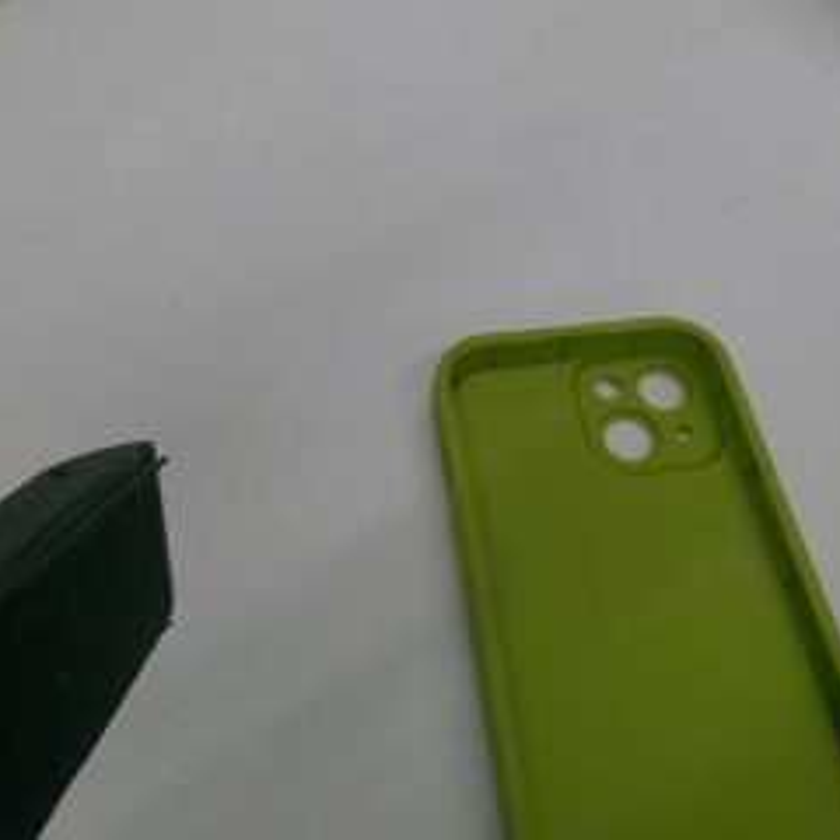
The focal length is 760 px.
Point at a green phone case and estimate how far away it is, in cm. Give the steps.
Position in the image: (666, 579)
Endpoints: (473, 625), (811, 568)
Size in the image = √((811 − 473)² + (625 − 568)²) = 343 px
True size ≈ 7.7 cm
Depth = focal length × true size / size in the image = 760 × 7.7 / 343 = 17.1 cm
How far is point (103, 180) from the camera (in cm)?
23.1
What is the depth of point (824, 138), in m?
0.257
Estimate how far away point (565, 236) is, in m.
0.228
